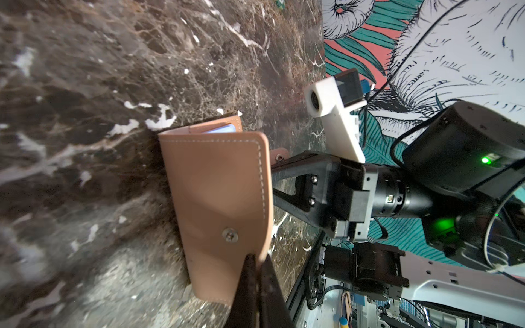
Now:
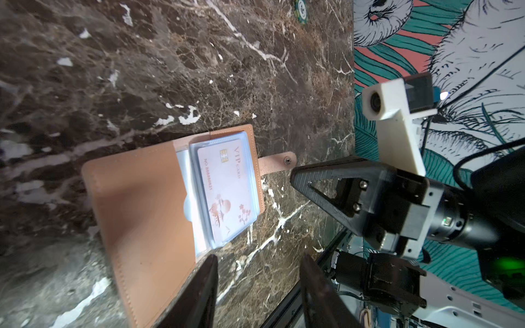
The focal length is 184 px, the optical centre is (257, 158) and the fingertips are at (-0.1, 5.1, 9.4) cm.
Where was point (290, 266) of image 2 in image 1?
[284, 274]
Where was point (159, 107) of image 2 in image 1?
[113, 107]
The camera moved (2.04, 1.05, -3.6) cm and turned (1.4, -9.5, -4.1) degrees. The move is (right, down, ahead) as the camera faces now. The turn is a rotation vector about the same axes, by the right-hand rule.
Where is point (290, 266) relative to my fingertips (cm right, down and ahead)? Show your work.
Same point in image 1: (284, 274)
Lens distortion: small
Corrected for the turn = (284, 274) rotated by (-1.4, 9.5, 4.1) degrees = (308, 288)
Disparity in y = 288 - 266 = 22 px
Pixels from centre = 288 - 158 = 130 px
Depth = (focal length × move down - pixels from centre × move ahead) / disparity = (184 × 1.05 - 130 × (-3.6)) / 22 = (193.2 - (-468)) / 22 = 661.2 / 22 = 30.1 cm
Right of the camera ≈ 5.4 cm
Down from the camera ≈ 16.6 cm
From the fingertips = (right, down, depth) - fingertips = (5.4, 16.6, 30.1) - (-0.1, 5.1, 9.4) = (5.5, 11.5, 20.7) cm
Would the fingertips close on that exact spot? no
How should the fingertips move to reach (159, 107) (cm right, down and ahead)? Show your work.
Same point in image 1: (113, 107)
Lens distortion: small
Corrected for the turn = (113, 107) rotated by (-1.4, 9.5, 4.1) degrees = (161, 109)
Disparity in x = 161 - 159 = 2 px, too small to triangulate
Estimated depth ≈ 14.5 cm
Right of the camera ≈ -7.7 cm
Down from the camera ≈ -3.8 cm
From the fingertips = (right, down, depth) - fingertips = (-7.7, -3.8, 14.5) - (-0.1, 5.1, 9.4) = (-7.6, -8.9, 5.1) cm
Would the fingertips close on that exact spot? no
